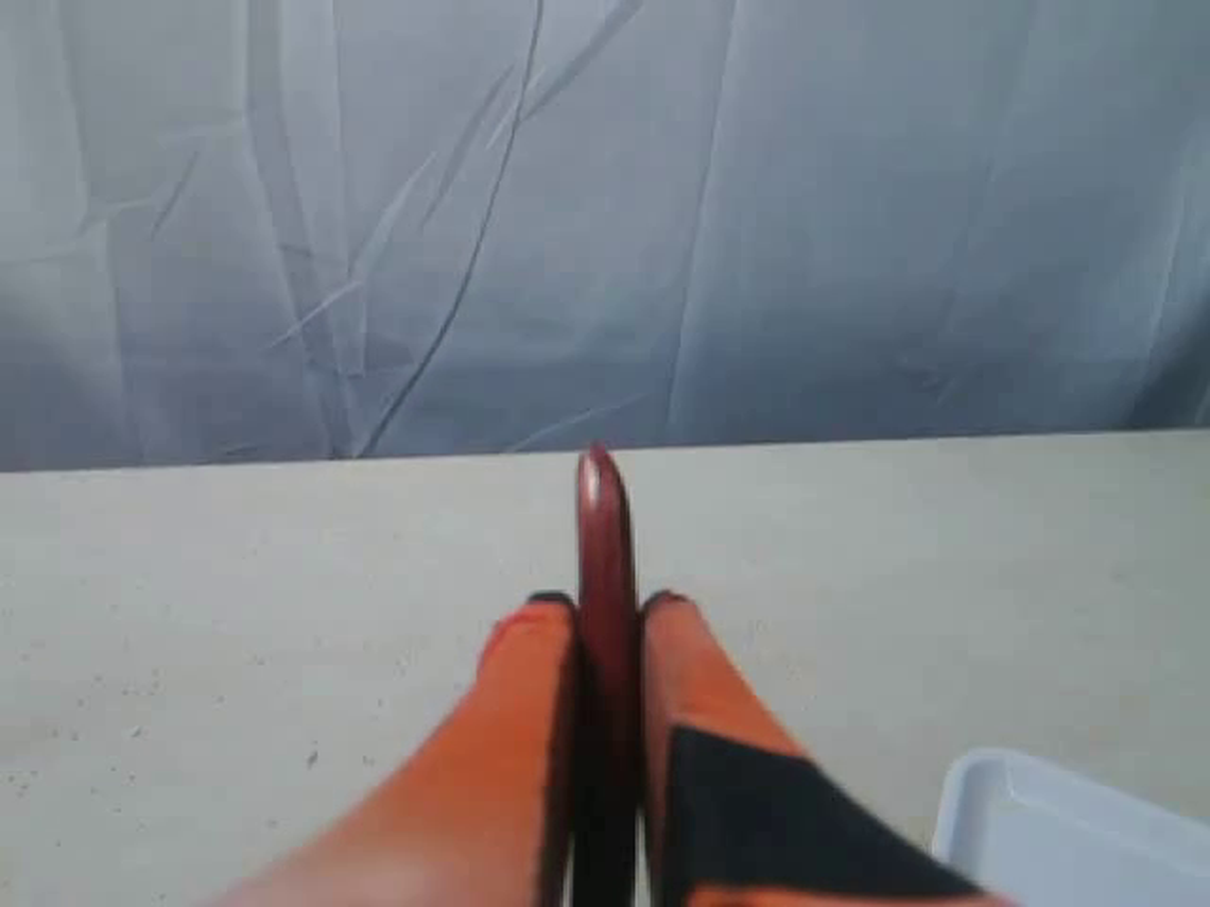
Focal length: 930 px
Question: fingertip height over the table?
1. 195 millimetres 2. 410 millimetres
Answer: 1

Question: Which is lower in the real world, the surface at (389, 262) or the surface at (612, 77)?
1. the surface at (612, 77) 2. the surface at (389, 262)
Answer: 2

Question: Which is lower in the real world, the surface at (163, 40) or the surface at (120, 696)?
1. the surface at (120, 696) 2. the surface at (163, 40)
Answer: 1

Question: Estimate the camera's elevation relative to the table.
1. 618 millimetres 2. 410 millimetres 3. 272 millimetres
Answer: 3

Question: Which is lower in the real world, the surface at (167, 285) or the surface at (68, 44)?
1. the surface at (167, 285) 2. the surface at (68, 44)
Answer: 1

